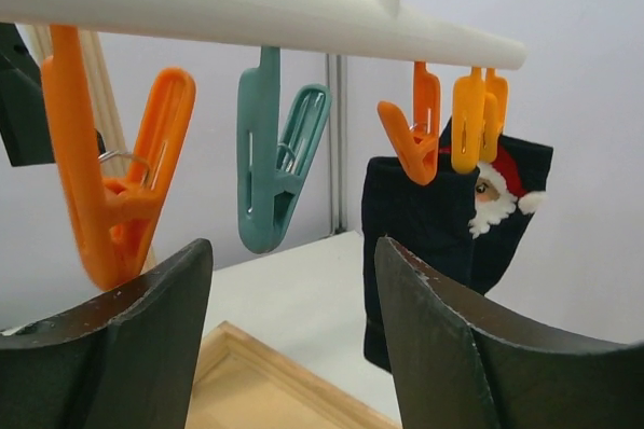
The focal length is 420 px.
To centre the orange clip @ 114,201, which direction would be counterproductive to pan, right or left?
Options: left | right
right
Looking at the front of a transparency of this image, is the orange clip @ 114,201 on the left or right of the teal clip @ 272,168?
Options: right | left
left
